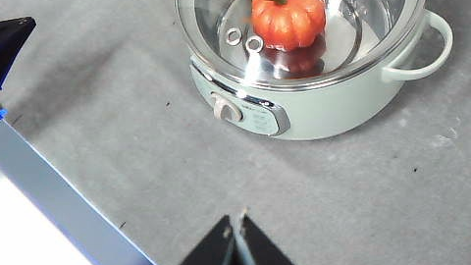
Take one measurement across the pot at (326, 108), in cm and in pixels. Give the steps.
Real span ≈ 25.0 cm
Edges: (178, 23), (447, 23)
Span in pixels = 447 − 178 = 269 px
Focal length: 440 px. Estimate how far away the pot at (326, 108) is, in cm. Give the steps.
Distance from the camera = focal length × real span / span in pixels = 440 × 25.0 / 269 = 40.9 cm
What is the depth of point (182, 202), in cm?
50.9
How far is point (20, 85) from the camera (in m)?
0.616
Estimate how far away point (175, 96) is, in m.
0.564
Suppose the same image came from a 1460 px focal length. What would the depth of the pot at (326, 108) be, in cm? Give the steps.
Distance from the camera = focal length × real span / span in pixels = 1460 × 25.0 / 269 = 135.7 cm
